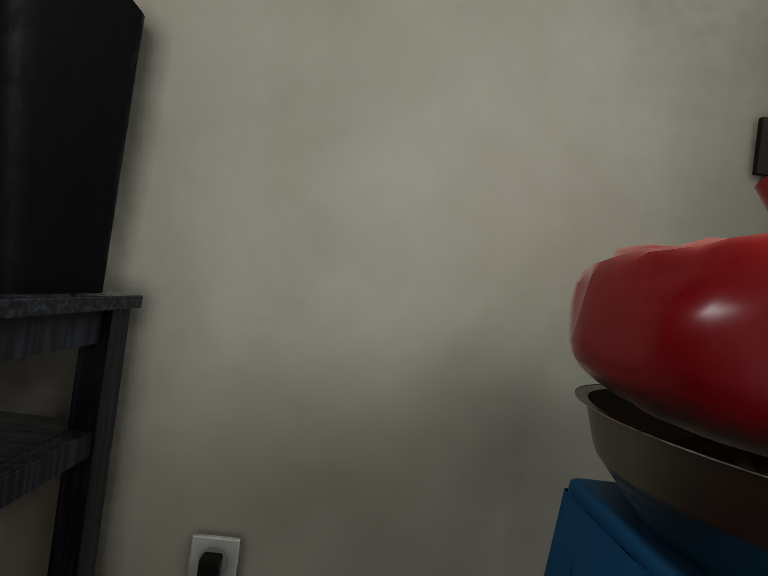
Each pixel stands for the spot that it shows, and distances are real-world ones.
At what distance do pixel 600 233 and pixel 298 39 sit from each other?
0.659 m

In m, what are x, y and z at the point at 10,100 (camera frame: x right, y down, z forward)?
(-0.428, -0.215, 0.437)

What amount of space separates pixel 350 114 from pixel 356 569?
0.826m

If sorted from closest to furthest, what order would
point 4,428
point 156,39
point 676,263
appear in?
1. point 676,263
2. point 4,428
3. point 156,39

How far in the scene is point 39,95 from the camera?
464mm

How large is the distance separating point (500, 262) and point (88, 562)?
864 millimetres

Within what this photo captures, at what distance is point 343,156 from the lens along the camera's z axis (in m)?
0.693

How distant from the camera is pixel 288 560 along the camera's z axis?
0.686 m

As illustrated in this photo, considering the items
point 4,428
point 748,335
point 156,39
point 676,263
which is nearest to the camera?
point 748,335

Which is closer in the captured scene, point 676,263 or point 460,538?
point 676,263

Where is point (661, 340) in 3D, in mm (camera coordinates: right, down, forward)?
(227, 43, 313)

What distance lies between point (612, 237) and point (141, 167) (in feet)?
2.847

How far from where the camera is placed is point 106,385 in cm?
61.4

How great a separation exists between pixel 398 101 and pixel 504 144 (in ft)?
0.691

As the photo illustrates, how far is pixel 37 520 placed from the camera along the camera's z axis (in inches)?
26.33

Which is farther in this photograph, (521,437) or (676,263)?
(521,437)

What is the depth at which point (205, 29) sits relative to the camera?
2.246 ft

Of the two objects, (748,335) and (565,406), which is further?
(565,406)

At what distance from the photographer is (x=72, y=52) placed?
1.659ft

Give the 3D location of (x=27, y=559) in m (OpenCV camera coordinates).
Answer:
(-0.624, 0.475, 0.668)

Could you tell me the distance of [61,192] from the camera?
1.674ft

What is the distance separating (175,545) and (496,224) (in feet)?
2.677

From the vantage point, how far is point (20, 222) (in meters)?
0.458
